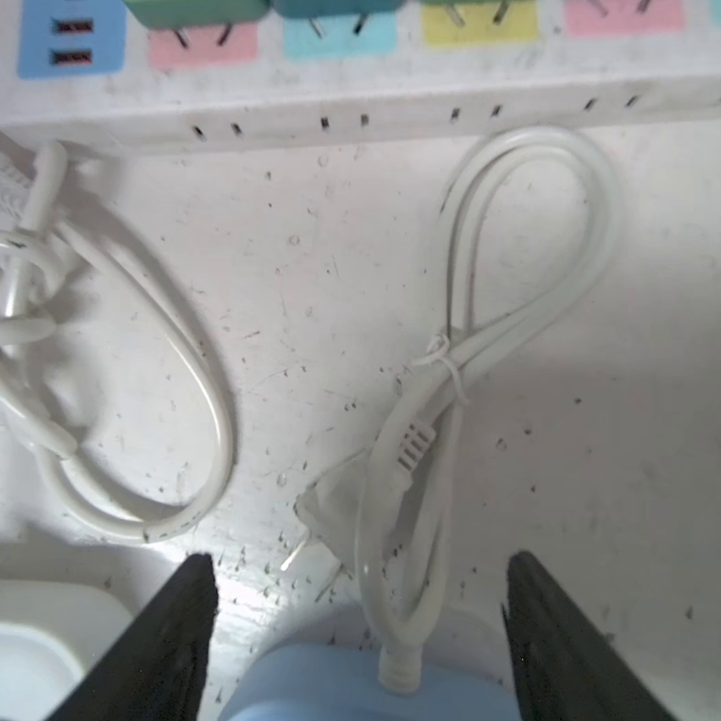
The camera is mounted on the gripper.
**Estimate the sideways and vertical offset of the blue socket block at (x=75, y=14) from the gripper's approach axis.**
8.8 centimeters left and 10.0 centimeters up

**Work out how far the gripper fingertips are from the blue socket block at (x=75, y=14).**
roughly 17.2 centimeters

